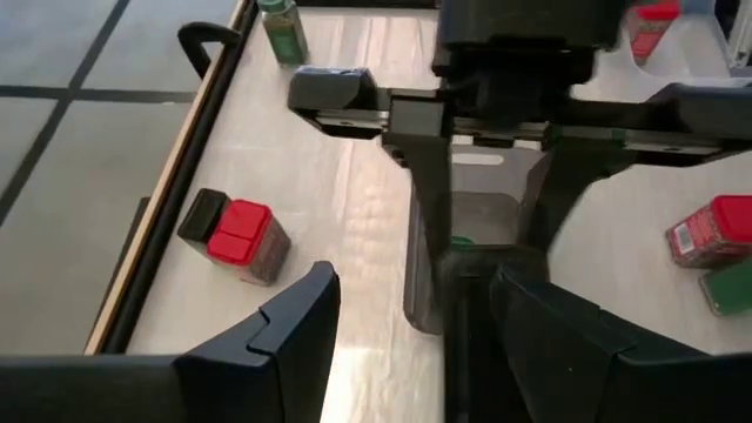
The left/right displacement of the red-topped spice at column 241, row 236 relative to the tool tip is 5.7 inches left.
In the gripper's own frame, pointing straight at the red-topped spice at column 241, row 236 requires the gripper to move down.
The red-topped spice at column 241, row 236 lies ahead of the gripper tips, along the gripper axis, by 9.5 inches.
